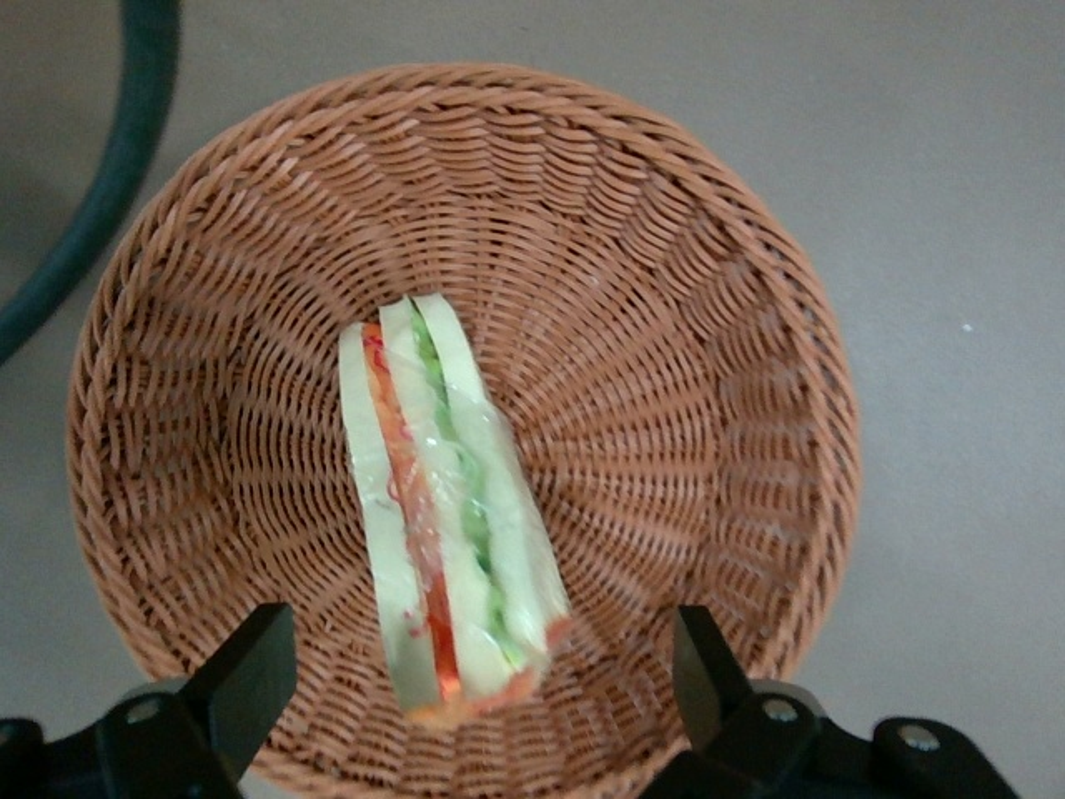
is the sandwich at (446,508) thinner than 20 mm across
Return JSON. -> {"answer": false}
